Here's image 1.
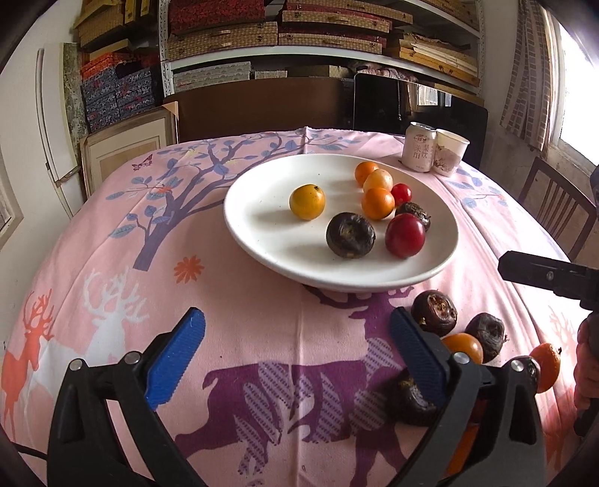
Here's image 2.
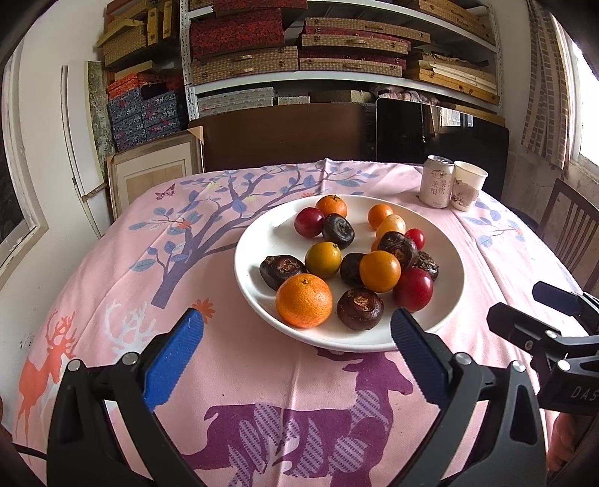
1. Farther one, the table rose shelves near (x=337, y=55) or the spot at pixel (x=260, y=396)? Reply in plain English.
It's the table rose shelves near (x=337, y=55).
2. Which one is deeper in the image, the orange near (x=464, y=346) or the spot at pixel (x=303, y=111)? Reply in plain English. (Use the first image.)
I think the spot at pixel (x=303, y=111).
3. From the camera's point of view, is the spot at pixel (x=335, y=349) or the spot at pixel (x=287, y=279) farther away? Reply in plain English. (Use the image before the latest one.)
The spot at pixel (x=287, y=279), I'd say.
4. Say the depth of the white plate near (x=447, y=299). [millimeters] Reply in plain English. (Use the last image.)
The depth is 184 millimeters.
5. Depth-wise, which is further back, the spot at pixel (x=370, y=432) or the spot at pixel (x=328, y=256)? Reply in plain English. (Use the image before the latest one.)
The spot at pixel (x=328, y=256).
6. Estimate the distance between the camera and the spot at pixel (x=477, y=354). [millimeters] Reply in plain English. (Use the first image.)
Around 105 millimeters.
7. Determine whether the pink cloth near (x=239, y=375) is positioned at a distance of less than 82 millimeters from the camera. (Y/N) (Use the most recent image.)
N
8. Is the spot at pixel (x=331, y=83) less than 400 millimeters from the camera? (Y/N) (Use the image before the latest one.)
N
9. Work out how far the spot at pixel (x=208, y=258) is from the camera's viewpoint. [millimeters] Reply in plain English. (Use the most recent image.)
The camera is 288 millimeters from the spot at pixel (x=208, y=258).
